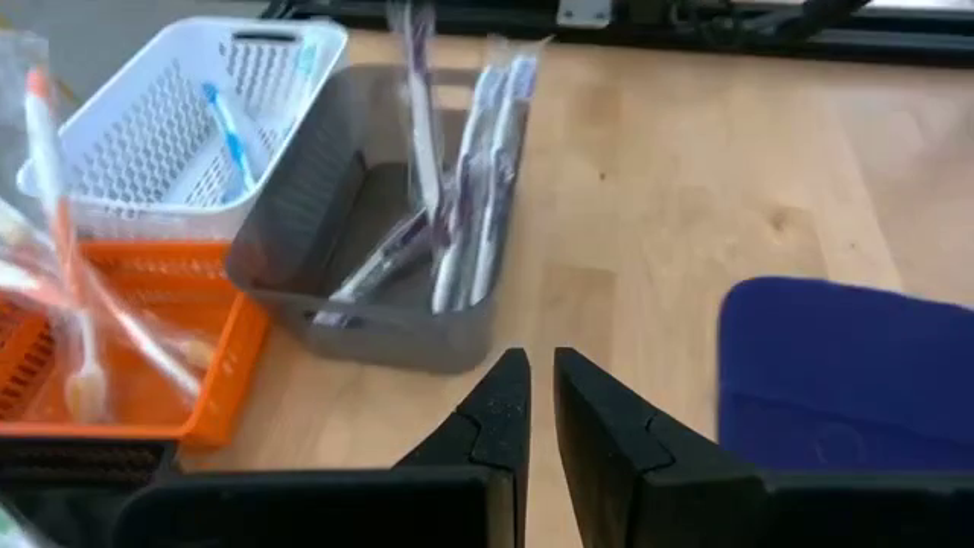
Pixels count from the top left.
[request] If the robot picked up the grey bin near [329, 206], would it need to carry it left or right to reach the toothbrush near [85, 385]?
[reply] left
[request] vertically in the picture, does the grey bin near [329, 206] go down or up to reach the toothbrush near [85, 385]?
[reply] down
